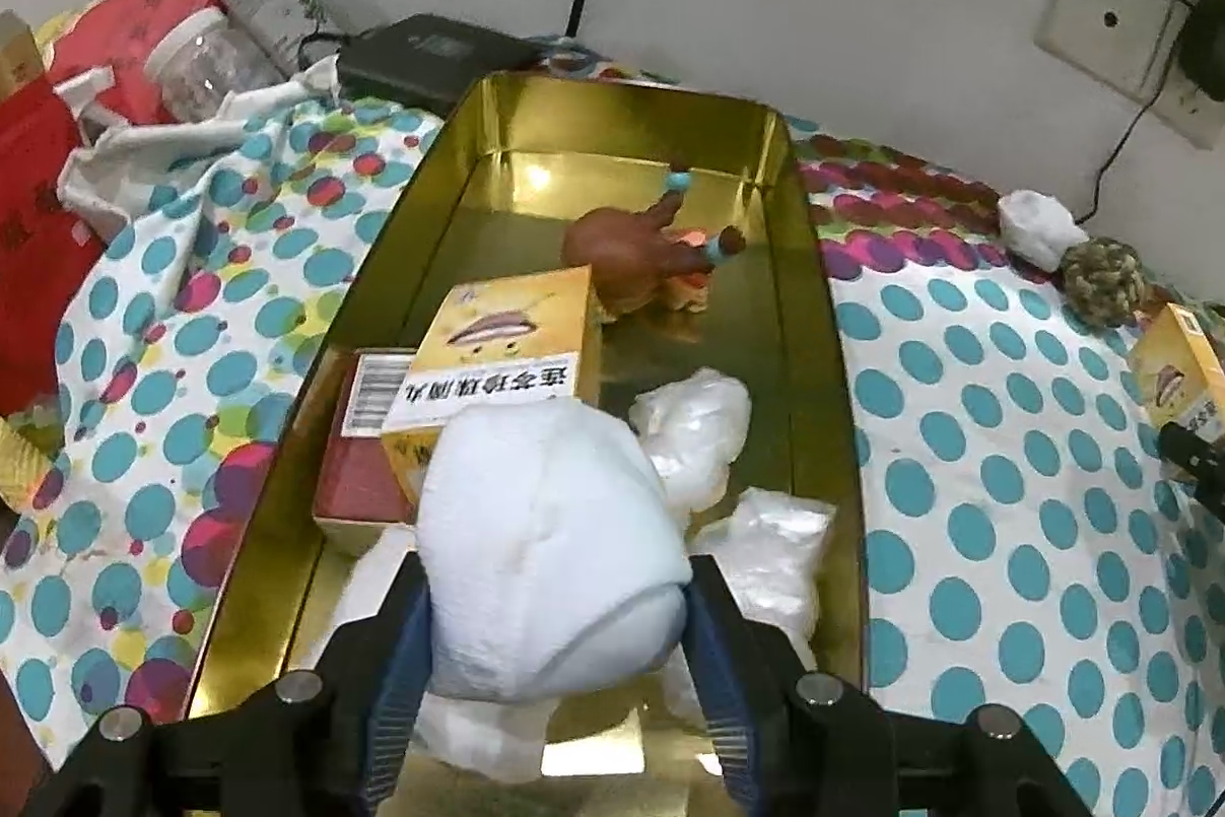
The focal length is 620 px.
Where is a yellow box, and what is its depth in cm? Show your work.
Location: (503, 376)
Endpoints: (392, 401), (597, 309)
Apparent span = √((597 - 392)² + (401 - 309)²) = 225 px
Real span ≈ 6.8 cm
Depth = focal length × real span / apparent span = 620 × 6.8 / 225 = 18.7 cm
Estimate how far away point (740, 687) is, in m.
0.078
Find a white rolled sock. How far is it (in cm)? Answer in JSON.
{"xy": [549, 543], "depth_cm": 10.6}
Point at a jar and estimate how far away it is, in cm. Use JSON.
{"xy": [199, 61], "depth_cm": 31.9}
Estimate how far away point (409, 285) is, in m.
0.240
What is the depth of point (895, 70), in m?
0.324
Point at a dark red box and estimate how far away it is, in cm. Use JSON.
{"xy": [366, 457], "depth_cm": 17.7}
